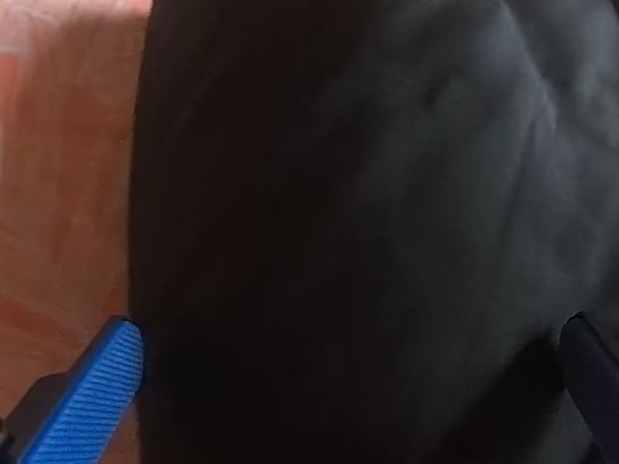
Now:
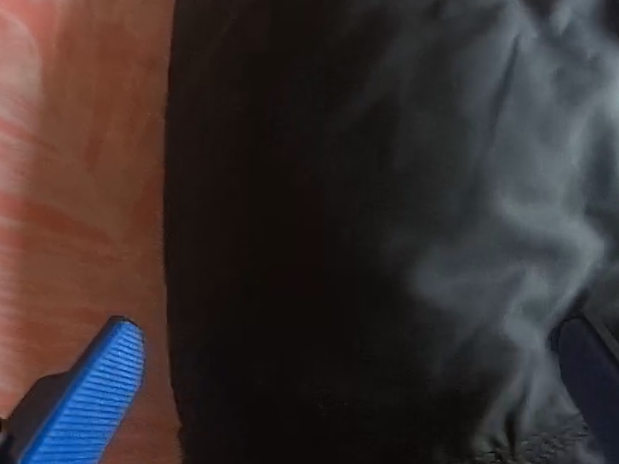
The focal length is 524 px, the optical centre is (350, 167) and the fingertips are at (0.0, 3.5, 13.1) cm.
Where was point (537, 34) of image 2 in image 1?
[557, 112]
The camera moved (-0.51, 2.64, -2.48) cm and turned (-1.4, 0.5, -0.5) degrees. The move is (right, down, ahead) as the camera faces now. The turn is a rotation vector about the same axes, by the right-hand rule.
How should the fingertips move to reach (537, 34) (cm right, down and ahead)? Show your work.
Same point in image 1: (557, 112)
Lens distortion: too large to triangulate
Depth: about 15.7 cm
Right of the camera: about 6.0 cm
Down from the camera: about -4.3 cm
From the fingertips = (right, down, depth) - fingertips = (6.0, -4.3, 15.7) - (0.0, 3.5, 13.1) = (6.0, -7.8, 2.6) cm
Between the fingers? no
